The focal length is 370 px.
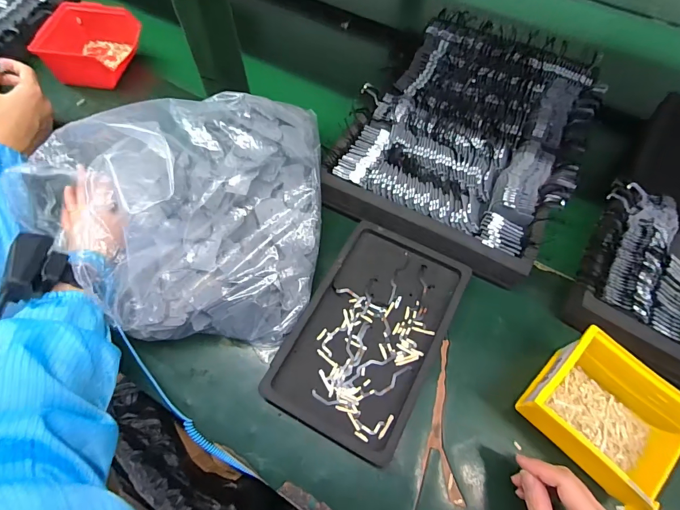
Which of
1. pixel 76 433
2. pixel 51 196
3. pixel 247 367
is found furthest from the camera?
pixel 51 196

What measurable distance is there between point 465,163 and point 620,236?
0.670 ft

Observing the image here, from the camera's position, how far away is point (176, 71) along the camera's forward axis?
0.70 metres

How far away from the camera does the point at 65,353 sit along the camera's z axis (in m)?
0.33

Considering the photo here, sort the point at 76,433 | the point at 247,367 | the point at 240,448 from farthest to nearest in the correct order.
1. the point at 247,367
2. the point at 240,448
3. the point at 76,433

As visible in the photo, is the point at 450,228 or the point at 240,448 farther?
the point at 450,228

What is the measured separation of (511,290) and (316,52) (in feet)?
2.24

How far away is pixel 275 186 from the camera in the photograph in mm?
437

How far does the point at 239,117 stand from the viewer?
42.9 centimetres

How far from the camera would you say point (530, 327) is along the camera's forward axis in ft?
1.45

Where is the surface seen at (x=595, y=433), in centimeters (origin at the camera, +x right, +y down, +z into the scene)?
(26.2, 18.3, 37.4)

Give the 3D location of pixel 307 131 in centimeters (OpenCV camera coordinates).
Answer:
(-4.2, -15.6, 47.6)

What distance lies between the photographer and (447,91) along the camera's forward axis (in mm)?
586

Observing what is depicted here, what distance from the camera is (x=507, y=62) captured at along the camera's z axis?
605 mm

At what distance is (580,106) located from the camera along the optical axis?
0.57 meters

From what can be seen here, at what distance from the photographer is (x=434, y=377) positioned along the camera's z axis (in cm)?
41.3

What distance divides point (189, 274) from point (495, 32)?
0.63 meters

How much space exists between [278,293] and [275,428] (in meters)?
0.15

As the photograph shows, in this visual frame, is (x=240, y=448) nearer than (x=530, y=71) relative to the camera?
Yes

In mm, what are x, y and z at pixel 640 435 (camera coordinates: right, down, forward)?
(303, 184, 371)

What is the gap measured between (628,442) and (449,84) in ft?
1.71

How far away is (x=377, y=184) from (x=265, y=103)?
6.88 inches
